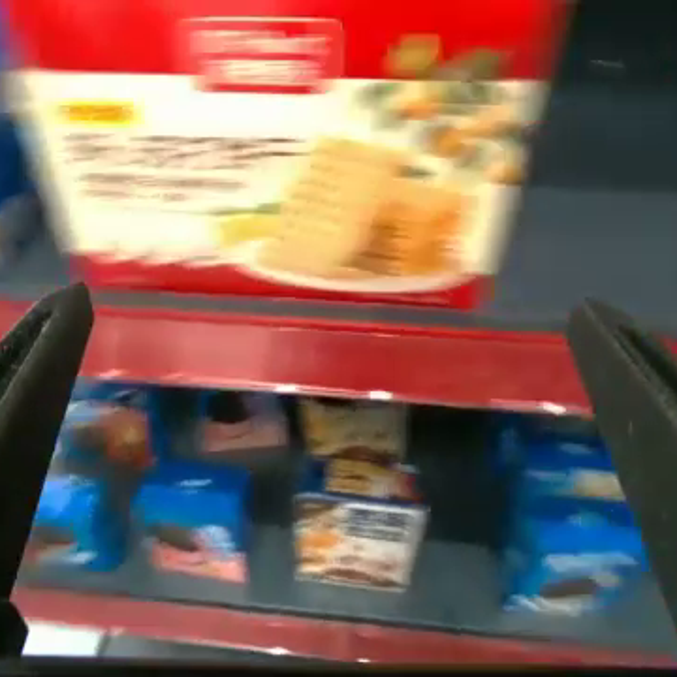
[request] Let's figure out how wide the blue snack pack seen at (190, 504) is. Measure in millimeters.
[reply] 105 mm
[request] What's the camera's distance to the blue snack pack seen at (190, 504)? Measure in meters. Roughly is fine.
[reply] 0.57 m
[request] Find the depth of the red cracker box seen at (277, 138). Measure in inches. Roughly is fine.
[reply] 10 in
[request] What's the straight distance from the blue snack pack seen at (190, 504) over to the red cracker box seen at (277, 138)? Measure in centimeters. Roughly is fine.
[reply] 40 cm
